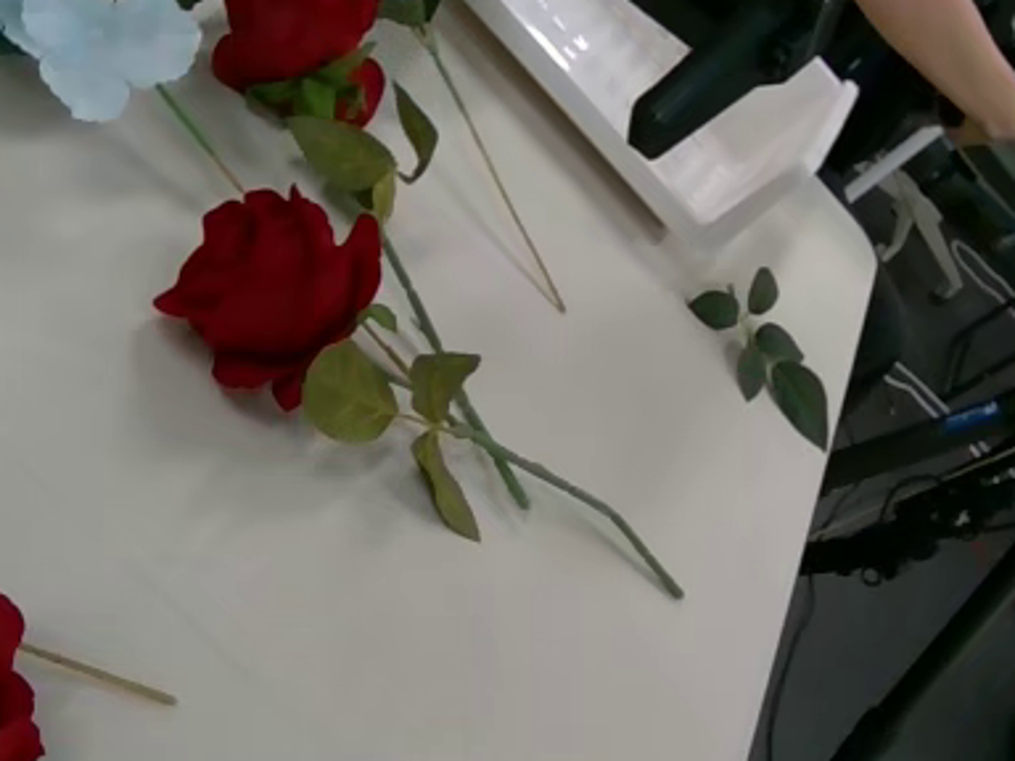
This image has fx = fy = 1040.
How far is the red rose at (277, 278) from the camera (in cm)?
43.0
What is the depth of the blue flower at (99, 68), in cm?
40.3
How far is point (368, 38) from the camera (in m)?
0.639
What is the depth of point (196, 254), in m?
0.431
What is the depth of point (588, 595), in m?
0.526
